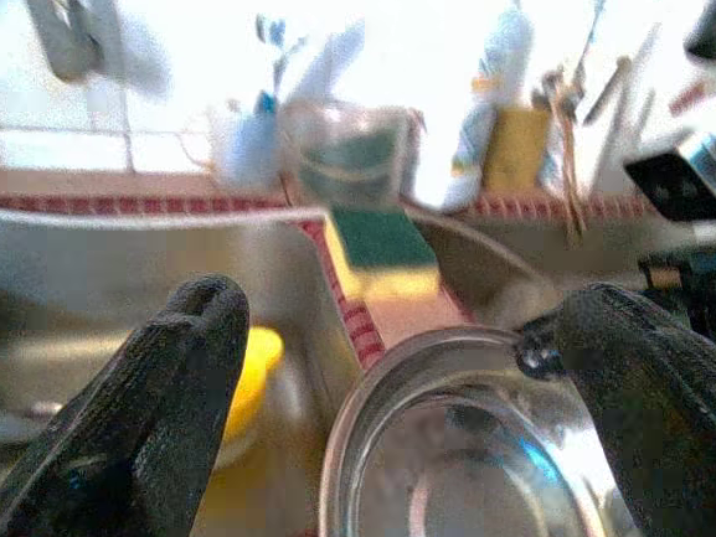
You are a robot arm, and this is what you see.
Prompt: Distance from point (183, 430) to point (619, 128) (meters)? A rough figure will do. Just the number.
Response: 0.60

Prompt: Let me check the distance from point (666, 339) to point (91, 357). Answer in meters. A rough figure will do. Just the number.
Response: 0.50

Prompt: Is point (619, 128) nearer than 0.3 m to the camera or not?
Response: No.

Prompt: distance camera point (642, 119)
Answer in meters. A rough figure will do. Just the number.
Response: 0.62

